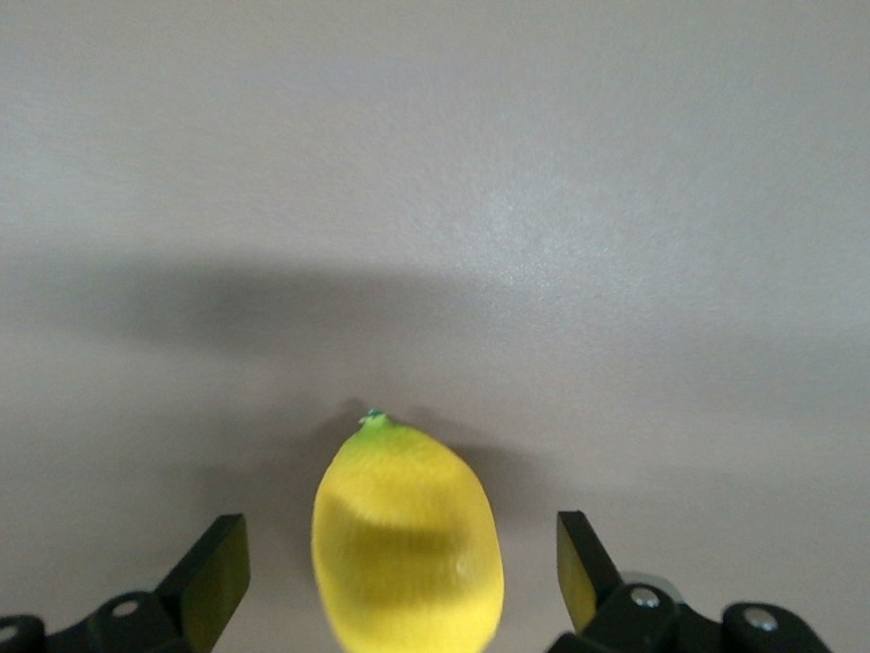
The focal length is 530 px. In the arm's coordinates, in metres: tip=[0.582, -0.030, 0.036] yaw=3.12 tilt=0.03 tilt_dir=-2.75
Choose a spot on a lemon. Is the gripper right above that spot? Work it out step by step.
Lemon: pixel (405, 544)
Where the gripper would land: (403, 520)
Gap right in the image ≈ 0.001 m
Gap up in the image ≈ 0.000 m
Image right, in the arm's axes = (cos(yaw), sin(yaw)) = (cos(3.12), sin(3.12)) = (-1.000, 0.022)
Image up, in the arm's axes = (-sin(yaw), cos(yaw)) = (-0.022, -1.000)
Move = gap right · image right + gap up · image up = 0.001 · (-1.000, 0.022) + 0.000 · (-0.022, -1.000) = (-0.001, 0.000) m
New position = tip + move = (0.582, -0.030) + (-0.001, 0.000) = (0.581, -0.030) m
Length of the move = √((-0.001)² + 0.000²) = 0.001 m
Lined up (within 0.02 m)? 0.001 < 0.02, so yes
